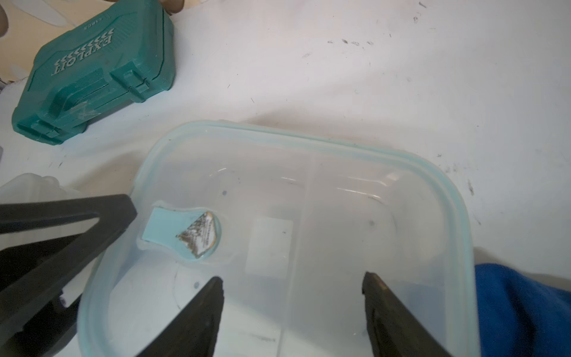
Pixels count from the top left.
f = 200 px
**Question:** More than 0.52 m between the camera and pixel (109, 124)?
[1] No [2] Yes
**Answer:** 1

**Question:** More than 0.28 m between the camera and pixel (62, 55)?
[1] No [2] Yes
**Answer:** 2

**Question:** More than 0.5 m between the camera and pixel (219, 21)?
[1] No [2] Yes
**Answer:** 1

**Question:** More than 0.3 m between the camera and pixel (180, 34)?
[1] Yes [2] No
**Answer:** 1

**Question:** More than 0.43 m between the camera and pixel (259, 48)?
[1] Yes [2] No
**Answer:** 2

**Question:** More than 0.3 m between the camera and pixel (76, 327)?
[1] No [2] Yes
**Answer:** 1

